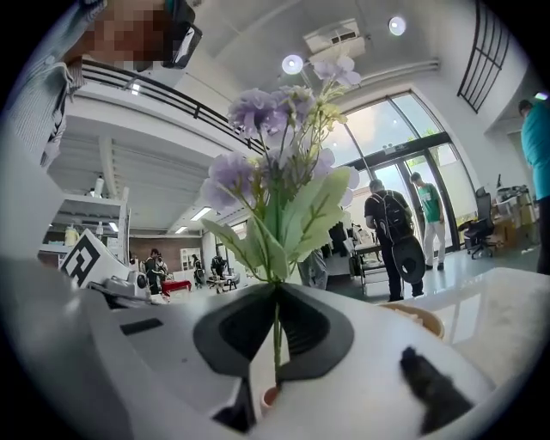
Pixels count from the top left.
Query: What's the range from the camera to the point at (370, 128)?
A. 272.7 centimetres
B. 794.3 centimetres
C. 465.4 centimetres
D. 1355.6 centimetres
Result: A. 272.7 centimetres
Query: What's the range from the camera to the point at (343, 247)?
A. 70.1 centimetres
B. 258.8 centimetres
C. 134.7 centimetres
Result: B. 258.8 centimetres
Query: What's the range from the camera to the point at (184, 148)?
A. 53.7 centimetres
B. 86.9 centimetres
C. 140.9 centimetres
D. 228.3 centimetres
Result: C. 140.9 centimetres
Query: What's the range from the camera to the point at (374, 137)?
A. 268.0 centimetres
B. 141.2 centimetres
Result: A. 268.0 centimetres
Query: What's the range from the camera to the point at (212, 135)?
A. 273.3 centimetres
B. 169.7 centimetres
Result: B. 169.7 centimetres
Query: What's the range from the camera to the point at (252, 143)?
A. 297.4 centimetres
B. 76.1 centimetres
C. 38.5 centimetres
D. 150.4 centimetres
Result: A. 297.4 centimetres
